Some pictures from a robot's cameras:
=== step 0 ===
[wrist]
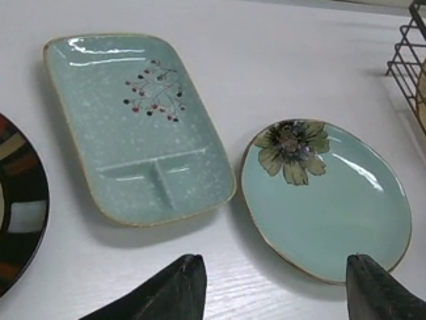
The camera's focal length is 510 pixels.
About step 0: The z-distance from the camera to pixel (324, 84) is 65 cm.
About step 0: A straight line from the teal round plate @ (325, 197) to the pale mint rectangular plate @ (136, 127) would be 20 cm long.
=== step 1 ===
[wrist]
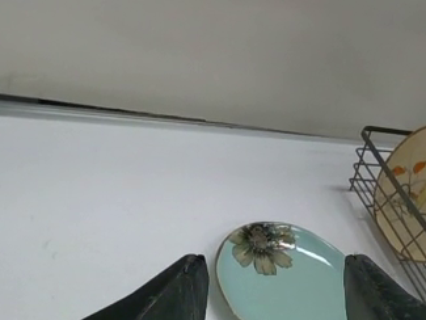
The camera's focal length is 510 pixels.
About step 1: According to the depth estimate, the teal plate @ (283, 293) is 59 cm from the camera.
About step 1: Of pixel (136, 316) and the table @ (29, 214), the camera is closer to pixel (136, 316).
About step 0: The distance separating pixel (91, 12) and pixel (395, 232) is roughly 40 cm.
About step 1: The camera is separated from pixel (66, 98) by 76 cm.
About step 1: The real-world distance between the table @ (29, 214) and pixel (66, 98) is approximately 23 cm.
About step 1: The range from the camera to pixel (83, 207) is 61 cm.
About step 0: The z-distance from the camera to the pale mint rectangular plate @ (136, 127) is 51 cm.
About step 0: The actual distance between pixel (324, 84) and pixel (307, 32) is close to 9 cm.
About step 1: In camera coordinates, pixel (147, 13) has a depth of 72 cm.
